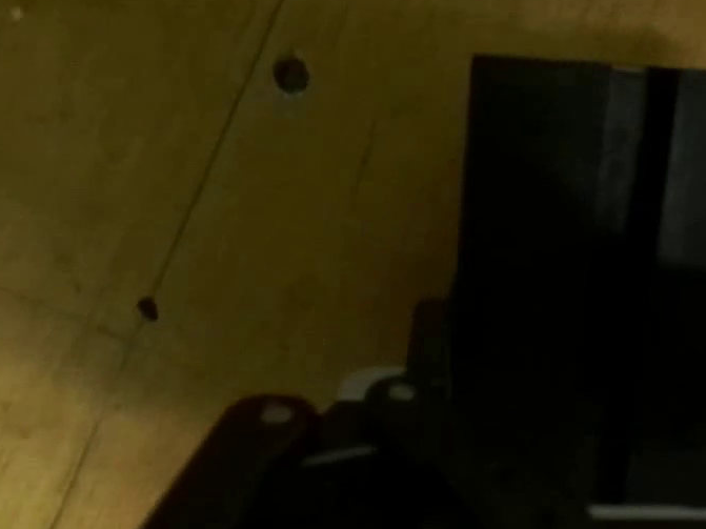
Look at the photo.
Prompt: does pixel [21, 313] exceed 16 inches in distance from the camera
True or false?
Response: false

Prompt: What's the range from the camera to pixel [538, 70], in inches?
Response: 5.6 inches

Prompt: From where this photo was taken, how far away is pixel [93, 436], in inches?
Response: 8.6 inches

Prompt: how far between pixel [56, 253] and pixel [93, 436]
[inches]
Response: 2.0 inches

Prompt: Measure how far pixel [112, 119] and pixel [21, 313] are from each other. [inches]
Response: 2.2 inches

